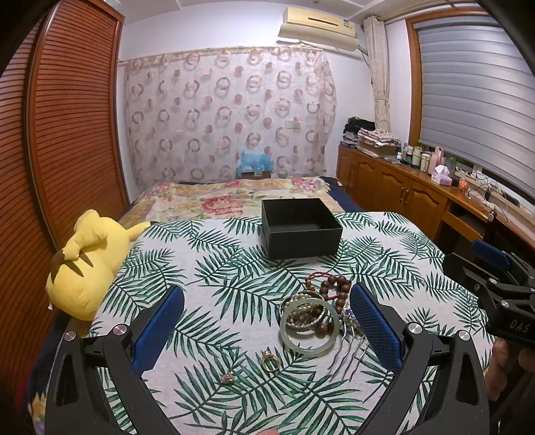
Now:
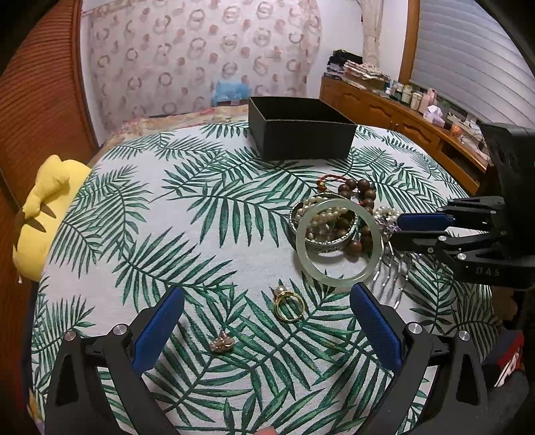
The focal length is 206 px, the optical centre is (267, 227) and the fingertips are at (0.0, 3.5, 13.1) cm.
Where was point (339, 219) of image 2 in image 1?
[313, 310]
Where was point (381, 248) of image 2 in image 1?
[342, 331]
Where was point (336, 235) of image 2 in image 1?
[310, 320]
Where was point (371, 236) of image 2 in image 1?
[334, 323]
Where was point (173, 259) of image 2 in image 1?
[202, 327]
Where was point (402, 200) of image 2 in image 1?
[377, 287]
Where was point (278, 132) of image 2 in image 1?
[279, 242]
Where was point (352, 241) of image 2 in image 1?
[320, 325]
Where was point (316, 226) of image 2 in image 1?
[296, 314]
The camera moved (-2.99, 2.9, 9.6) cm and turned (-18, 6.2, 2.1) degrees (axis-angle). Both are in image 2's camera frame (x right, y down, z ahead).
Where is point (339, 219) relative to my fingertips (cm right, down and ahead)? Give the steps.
In image 1: (313, 310)
Lens distortion: small
Corrected for the turn = (313, 310) rotated by (18, -6.2, -2.1) degrees = (289, 239)
Shift in x = 289 - 339 = -50 px
Pixels from centre = 289 - 267 = 22 px
Depth = (focal length * move right - pixels from centre * move ahead) / shift = (206 * (-2.99) - 22 * 9.6) / (-50) = (-615.94 - 211.2) / (-50) = -827.14 / (-50) = 16.5 cm
Right of the camera ≈ 6.0 cm
Down from the camera ≈ -0.7 cm
Offset = (right, down, depth) - fingertips = (6.0, -0.7, 16.5) - (0.0, 3.5, 13.1) = (6.0, -4.2, 3.4) cm
Between the fingers? no
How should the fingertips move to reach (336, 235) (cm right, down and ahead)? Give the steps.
In image 1: (310, 320)
Lens distortion: small
Corrected for the turn = (310, 320) rotated by (18, -6.2, -2.1) degrees = (286, 248)
Shift in x = 286 - 336 = -50 px
Pixels from centre = 286 - 267 = 19 px
Depth = (focal length * move right - pixels from centre * move ahead) / shift = (206 * (-2.99) - 19 * 9.6) / (-50) = (-615.94 - 182.4) / (-50) = -798.34 / (-50) = 16.0 cm
Right of the camera ≈ 5.6 cm
Down from the camera ≈ 0.6 cm
Offset = (right, down, depth) - fingertips = (5.6, 0.6, 16.0) - (0.0, 3.5, 13.1) = (5.6, -2.9, 2.9) cm
Between the fingers? no
